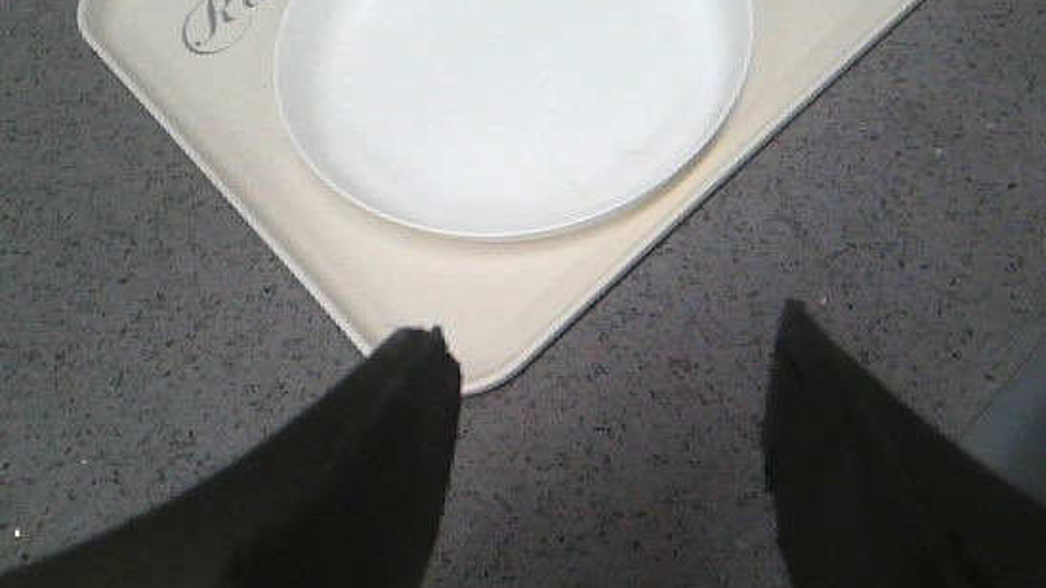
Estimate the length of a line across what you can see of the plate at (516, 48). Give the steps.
Real size ≈ 18.2 cm
Opposite edges: (276, 64), (750, 36)
Size in the image = sqrt((750 - 276)^2 + (64 - 36)^2) = 475 px
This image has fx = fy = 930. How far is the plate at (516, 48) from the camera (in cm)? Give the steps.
Depth = focal length * real size / size in the image = 930 * 18.2 / 475 = 35.6 cm
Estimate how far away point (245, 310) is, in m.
0.330
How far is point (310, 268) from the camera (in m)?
0.330
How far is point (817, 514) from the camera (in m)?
0.104
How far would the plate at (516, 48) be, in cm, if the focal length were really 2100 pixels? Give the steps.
Depth = focal length * real size / size in the image = 2100 * 18.2 / 475 = 80.5 cm
